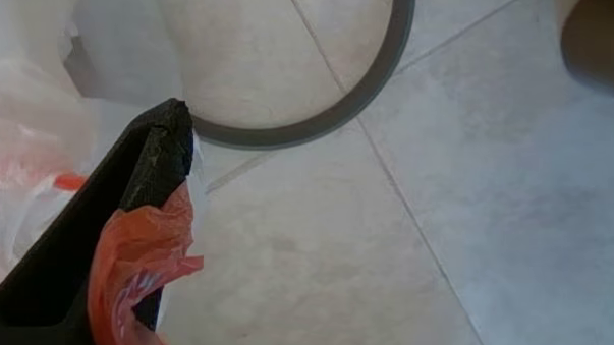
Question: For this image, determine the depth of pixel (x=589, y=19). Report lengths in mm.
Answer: 582 mm

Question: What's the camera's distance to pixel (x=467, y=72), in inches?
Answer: 23.9 in

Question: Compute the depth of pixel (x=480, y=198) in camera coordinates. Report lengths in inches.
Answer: 25.9 in

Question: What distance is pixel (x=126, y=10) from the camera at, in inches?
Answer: 20.0 in

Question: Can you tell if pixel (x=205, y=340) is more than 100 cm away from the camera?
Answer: No

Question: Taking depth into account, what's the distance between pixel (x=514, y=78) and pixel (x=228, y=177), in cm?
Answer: 28.8 cm

